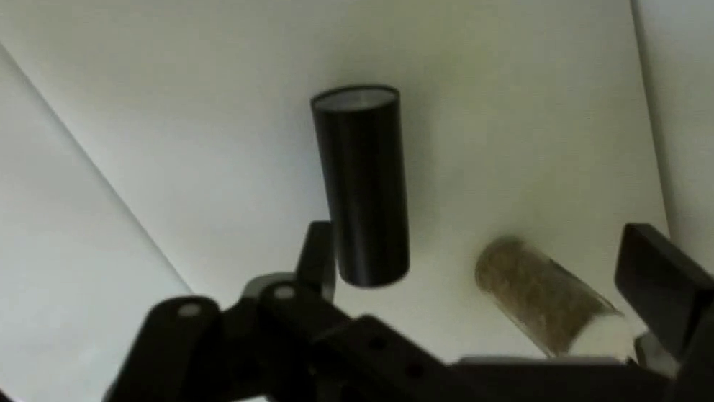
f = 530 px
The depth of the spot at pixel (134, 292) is 271 millimeters.
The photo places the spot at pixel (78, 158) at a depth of 240 millimeters.
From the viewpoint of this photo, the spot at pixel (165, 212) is 261 millimeters away.
